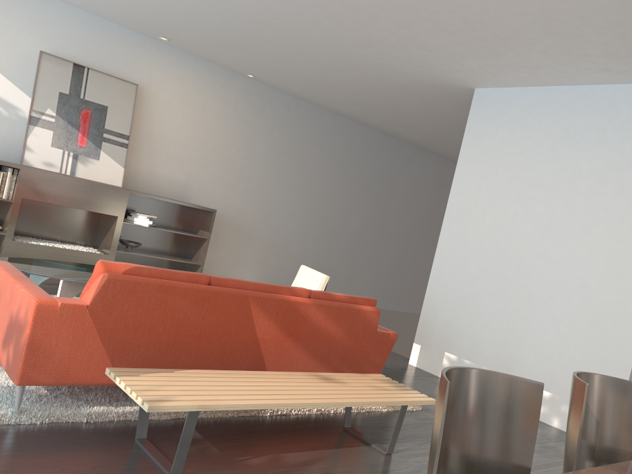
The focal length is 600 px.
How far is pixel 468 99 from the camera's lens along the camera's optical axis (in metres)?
7.19

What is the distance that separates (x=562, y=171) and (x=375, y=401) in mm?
3409

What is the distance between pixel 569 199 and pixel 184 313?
3.98 m

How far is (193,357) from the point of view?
3426mm

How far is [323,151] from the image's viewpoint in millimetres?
9961

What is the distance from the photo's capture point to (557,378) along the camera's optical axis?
5467 mm

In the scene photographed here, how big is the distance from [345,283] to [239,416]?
712cm

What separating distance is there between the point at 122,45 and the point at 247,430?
578 centimetres

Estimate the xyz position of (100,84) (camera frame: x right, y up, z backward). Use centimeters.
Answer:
(-265, 187, -734)

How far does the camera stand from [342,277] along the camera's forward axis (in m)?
10.7

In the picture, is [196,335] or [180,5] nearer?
[196,335]

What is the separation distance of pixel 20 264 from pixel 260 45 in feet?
12.4

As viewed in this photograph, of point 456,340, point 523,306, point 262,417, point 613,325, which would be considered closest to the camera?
point 262,417

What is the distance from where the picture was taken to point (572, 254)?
555cm

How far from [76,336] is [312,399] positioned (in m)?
1.25

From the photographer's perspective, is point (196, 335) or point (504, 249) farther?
point (504, 249)

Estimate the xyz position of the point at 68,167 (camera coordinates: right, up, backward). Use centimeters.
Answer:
(-293, 82, -708)

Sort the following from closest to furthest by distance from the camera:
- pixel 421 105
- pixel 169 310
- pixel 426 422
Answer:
pixel 169 310 < pixel 426 422 < pixel 421 105

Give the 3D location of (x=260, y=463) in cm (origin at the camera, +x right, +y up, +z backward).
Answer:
(-29, -117, -311)

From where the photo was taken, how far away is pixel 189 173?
27.8ft

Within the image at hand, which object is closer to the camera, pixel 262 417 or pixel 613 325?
pixel 262 417

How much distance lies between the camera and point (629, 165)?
5302 mm

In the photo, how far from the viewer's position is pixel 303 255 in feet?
33.0
